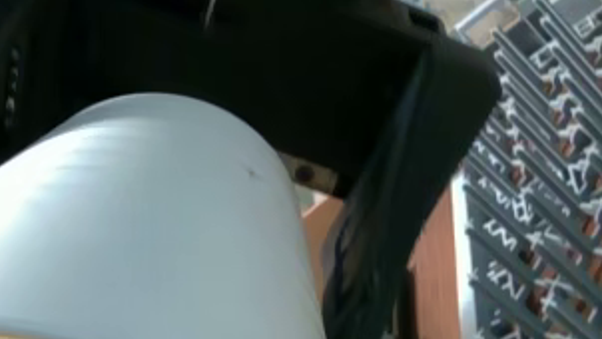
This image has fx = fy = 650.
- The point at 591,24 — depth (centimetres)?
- About 65.9 centimetres from the camera.
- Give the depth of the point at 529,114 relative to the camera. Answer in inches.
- 24.4 inches, roughly.
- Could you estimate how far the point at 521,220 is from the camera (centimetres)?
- Somewhere near 55.8 centimetres.
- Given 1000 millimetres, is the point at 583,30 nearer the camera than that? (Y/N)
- Y
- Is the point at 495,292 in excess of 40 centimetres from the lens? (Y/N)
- Y
